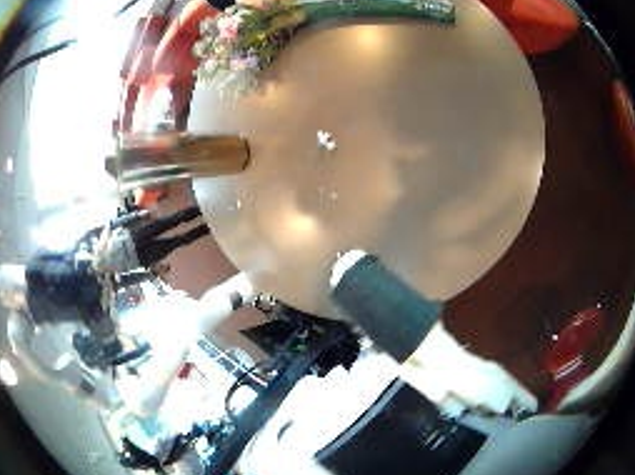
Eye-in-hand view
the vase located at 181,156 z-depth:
28.0 centimetres
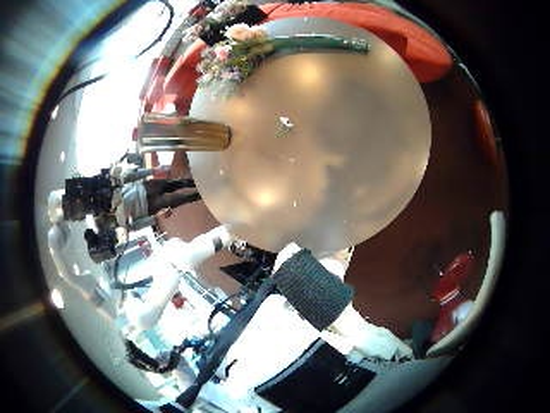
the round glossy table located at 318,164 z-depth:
30.5 centimetres
